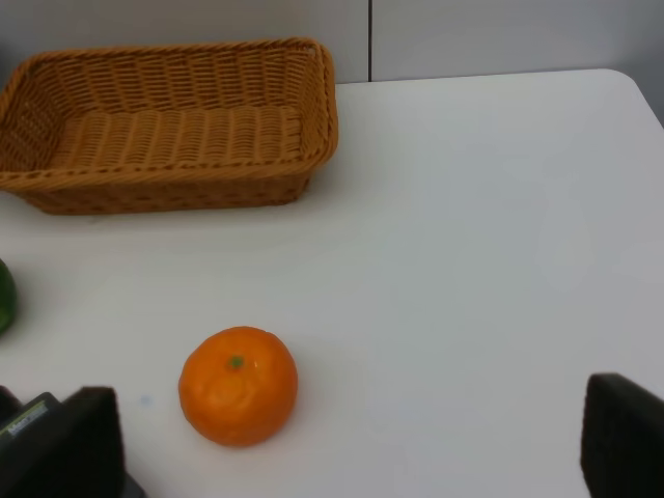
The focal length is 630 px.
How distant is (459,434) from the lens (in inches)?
15.76

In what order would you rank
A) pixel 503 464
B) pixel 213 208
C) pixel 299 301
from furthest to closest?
1. pixel 213 208
2. pixel 299 301
3. pixel 503 464

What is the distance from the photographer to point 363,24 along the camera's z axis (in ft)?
2.08

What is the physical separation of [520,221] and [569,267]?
5.8 cm

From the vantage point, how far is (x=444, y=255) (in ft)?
1.65

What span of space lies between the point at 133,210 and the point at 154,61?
17.0 cm

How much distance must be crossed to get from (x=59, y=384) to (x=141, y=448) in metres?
0.08

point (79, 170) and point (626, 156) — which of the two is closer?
point (79, 170)

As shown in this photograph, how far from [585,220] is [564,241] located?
0.106ft

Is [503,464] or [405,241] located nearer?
[503,464]

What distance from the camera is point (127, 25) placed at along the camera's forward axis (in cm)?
62.6

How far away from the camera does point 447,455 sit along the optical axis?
0.39 meters

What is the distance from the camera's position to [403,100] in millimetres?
655

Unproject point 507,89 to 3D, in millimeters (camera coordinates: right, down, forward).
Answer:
(179, -167, 660)

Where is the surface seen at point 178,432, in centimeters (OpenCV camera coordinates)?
(-10.0, 11.7, 40.8)

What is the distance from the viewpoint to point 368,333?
1.494 ft

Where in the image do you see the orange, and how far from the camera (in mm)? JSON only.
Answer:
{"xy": [238, 385], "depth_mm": 371}

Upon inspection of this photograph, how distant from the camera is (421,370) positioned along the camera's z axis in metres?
0.43
